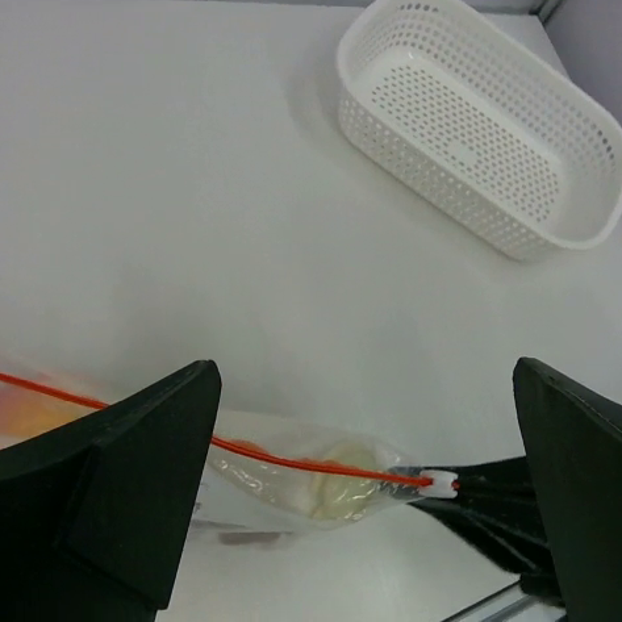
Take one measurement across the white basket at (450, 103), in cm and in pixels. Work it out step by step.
Physical span ≈ 35.2 cm
Edge pixels: (349, 31), (615, 224)
Apparent span = √((615 − 349)² + (224 − 31)²) = 329 px
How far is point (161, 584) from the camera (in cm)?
10.9
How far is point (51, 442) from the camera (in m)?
0.088
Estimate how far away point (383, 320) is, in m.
0.521
